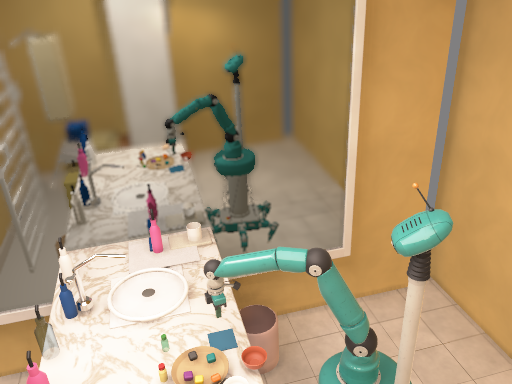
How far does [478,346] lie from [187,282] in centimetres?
202.4

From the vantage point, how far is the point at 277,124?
253.4 centimetres

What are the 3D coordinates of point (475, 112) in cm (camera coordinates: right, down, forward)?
(137.1, -49.7, 284.6)

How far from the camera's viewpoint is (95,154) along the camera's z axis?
2.347m

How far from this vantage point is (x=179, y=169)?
2.502m

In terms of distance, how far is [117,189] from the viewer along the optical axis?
2.461m

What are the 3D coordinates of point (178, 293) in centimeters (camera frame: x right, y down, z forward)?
(-36.9, 48.4, 217.1)

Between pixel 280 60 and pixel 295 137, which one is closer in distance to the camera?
pixel 280 60

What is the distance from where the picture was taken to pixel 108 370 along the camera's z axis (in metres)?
1.789

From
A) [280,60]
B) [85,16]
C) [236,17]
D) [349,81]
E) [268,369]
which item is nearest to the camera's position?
[85,16]

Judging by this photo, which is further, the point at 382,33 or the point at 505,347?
the point at 505,347

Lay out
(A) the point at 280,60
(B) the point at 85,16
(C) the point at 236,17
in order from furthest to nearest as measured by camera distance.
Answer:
(A) the point at 280,60, (C) the point at 236,17, (B) the point at 85,16

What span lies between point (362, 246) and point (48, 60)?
227.9 cm

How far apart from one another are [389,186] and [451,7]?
113.6 cm

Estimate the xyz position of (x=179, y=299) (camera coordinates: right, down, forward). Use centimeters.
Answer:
(-35.4, 49.7, 210.8)

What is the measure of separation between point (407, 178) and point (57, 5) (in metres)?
2.291

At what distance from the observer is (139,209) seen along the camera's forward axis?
2.545 m

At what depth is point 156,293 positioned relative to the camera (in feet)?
7.145

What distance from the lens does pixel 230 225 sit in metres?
2.745

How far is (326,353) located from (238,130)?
1.579 metres

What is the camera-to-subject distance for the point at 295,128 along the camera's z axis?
257.3 centimetres

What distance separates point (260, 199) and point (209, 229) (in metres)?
0.350

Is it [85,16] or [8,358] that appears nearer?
[85,16]
